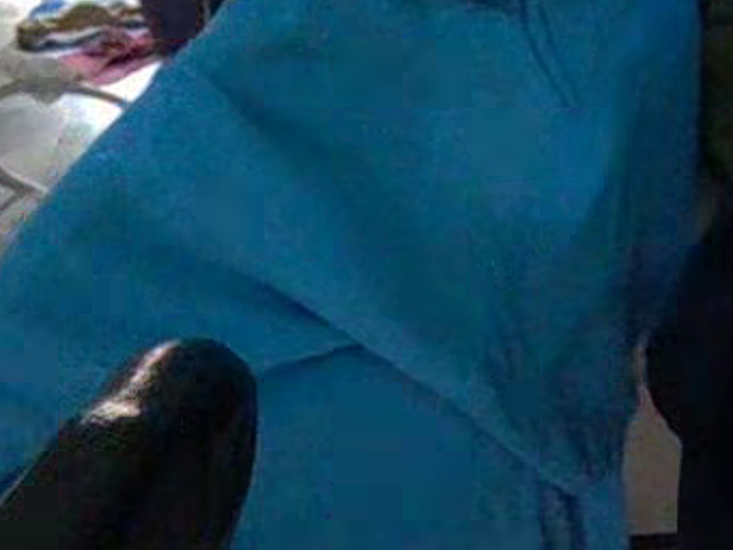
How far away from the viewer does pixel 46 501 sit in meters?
0.070

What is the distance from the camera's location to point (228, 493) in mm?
92

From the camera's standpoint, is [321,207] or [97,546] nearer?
[97,546]

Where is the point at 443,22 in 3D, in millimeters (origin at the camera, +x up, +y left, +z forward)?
(67, -21, 238)

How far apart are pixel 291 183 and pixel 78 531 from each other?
14.1cm

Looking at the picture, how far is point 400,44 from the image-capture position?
229mm

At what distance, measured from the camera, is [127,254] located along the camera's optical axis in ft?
0.624

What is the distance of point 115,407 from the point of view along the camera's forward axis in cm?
8.2

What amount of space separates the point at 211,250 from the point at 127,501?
5.03 inches

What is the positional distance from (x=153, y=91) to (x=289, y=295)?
5.1cm

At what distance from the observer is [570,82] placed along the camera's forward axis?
270mm

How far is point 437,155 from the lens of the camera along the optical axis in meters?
0.240

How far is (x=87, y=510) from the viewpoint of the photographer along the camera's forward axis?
69 mm

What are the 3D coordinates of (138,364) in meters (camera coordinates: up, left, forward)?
(-0.009, 0.023, 0.092)

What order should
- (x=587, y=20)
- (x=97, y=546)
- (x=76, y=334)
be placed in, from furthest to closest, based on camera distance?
(x=587, y=20)
(x=76, y=334)
(x=97, y=546)

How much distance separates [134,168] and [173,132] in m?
0.011

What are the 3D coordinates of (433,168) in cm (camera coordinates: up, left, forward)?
(2.8, -1.8, 23.8)

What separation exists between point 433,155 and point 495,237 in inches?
1.24

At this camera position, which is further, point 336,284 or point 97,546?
point 336,284

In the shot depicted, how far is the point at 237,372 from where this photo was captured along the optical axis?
0.101m

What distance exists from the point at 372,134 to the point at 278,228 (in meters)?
0.040

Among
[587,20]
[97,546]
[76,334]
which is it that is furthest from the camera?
[587,20]
